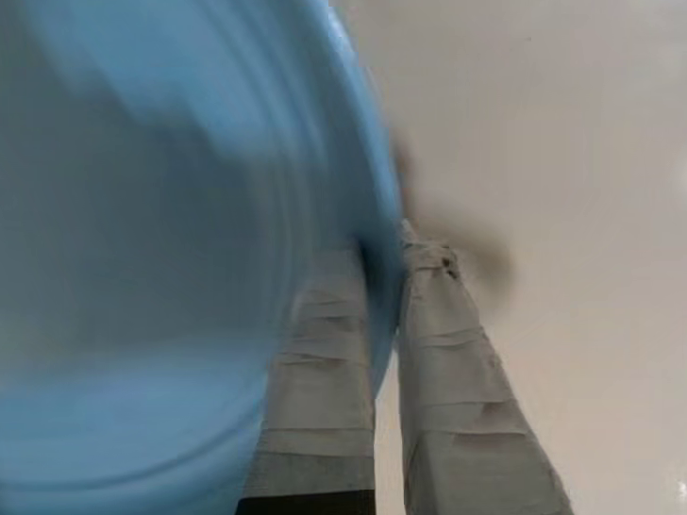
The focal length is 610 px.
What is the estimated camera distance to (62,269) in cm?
19.2

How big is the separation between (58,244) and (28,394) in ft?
0.175

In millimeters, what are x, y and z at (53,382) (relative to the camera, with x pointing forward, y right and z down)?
(200, -98, 42)

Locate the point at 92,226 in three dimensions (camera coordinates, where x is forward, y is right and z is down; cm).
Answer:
(18.5, -7.7, -0.9)

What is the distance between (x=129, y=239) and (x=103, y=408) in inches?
2.30

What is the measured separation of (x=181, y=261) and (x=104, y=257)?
0.026 meters

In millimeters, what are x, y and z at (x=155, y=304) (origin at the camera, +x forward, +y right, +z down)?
(193, -60, 15)

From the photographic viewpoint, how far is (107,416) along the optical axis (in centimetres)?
19.5

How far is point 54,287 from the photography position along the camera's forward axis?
0.637 ft

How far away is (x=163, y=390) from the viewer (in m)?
0.194

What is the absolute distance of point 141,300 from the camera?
19.3cm

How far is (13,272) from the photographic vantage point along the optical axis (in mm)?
191

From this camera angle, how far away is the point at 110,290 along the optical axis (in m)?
0.193

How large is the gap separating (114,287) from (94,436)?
4.9 cm

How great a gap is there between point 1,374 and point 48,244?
0.163 ft

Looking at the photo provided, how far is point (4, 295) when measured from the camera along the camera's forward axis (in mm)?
194

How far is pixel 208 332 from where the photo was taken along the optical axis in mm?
192
